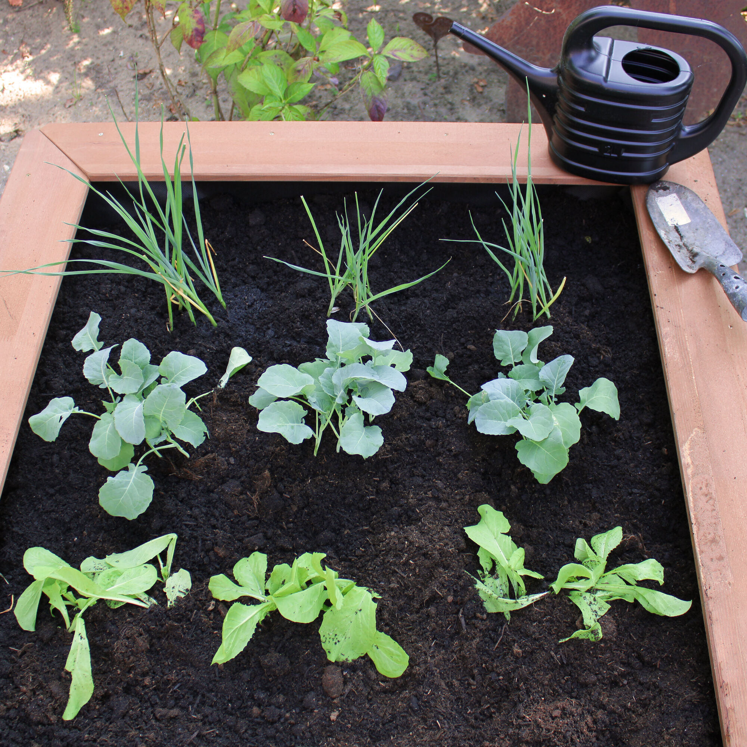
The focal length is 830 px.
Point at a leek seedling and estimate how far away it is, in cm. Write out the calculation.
Pixel: (357, 256)
Edge pixels: (327, 314), (420, 184)
Apparent size = √((420 − 327)² + (314 − 184)²) = 160 px
Real size ≈ 20.6 cm
Depth = focal length × real size / apparent size = 830 × 20.6 / 160 = 106.9 cm
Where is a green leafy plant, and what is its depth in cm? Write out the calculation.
Pixel: (523, 241)
Edge pixels: (527, 89), (532, 319)
Apparent size = √((532 − 527)² + (319 − 89)²) = 230 px
Real size ≈ 29.6 cm
Depth = focal length × real size / apparent size = 830 × 29.6 / 230 = 106.8 cm
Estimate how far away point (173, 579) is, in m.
0.934
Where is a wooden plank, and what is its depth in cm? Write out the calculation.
Pixel: (314, 151)
Edge pixels: (45, 133), (594, 181)
Apparent size = √((594 − 45)² + (181 − 133)²) = 551 px
Real size ≈ 75.9 cm
Depth = focal length × real size / apparent size = 830 × 75.9 / 551 = 114.3 cm
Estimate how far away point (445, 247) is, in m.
1.168
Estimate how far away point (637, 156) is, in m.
1.070
